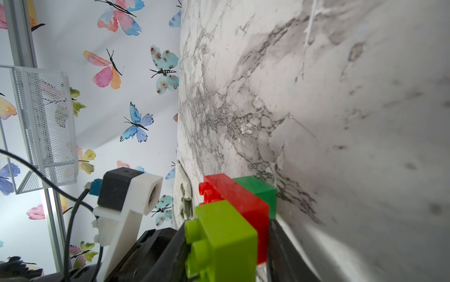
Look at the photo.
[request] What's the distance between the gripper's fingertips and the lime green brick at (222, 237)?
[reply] 36 mm
